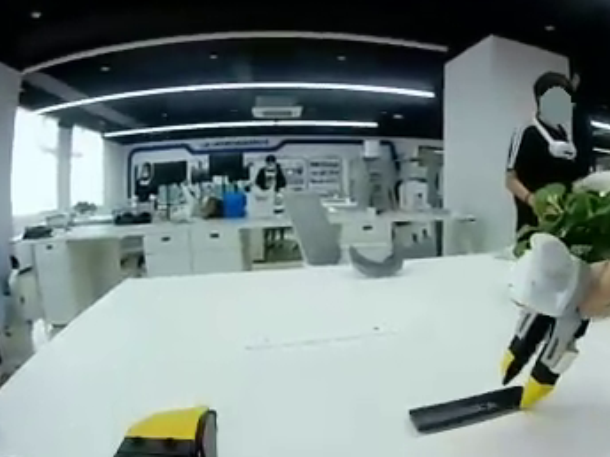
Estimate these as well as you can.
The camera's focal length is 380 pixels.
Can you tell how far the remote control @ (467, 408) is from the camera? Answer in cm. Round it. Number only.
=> 35
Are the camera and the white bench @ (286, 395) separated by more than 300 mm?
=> yes
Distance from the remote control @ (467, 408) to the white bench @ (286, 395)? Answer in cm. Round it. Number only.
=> 22
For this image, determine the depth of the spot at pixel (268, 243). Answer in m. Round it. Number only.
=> 3.14
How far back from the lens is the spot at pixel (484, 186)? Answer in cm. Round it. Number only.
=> 233
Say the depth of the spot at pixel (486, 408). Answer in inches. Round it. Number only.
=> 13
